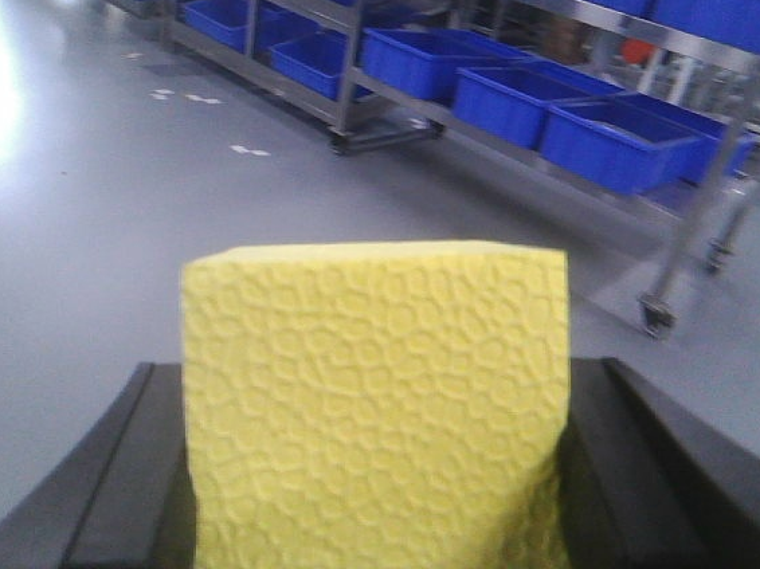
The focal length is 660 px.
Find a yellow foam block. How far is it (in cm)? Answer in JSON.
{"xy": [372, 329], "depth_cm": 8.9}
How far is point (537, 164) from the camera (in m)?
2.165
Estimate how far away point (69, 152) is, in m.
2.392
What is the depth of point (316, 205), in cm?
240.9
